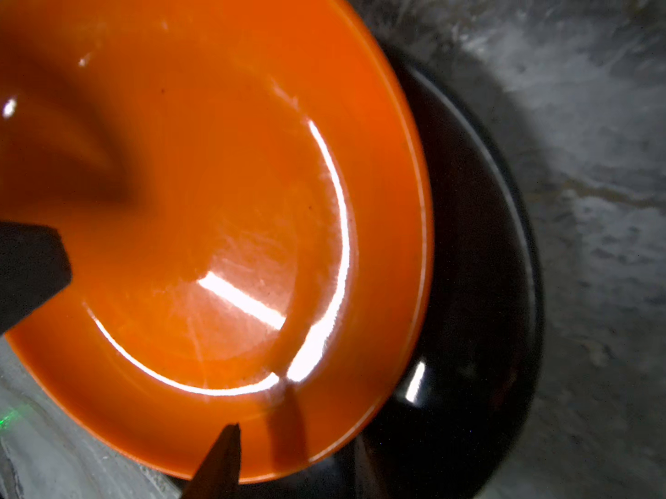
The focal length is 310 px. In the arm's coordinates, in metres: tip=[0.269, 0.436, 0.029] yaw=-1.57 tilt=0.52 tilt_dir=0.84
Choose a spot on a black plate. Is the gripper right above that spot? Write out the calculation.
Black plate: pixel (481, 284)
Going straight down, the gripper lands at: (292, 441)
Offset right in the picture ≈ 0.049 m
Offset up in the picture ≈ 0.047 m
Picture right, in the arm's axes = (cos(yaw), sin(yaw)) = (cos(-1.57), sin(-1.57)) = (0.001, -1.000)
Picture up, in the arm's axes = (-sin(yaw), cos(yaw)) = (1.000, 0.001)
Move = offset right * picture right + offset up * picture up = 0.049 * (0.001, -1.000) + 0.047 * (1.000, 0.001) = (0.047, -0.049) m
New position = tip + move = (0.269, 0.436) + (0.047, -0.049) = (0.316, 0.387) m
Distance to move = sqrt(0.047^2 + (-0.049)^2) = 0.068 m
Lined up (within 0.02 m)? 0.068 >= 0.02, so no
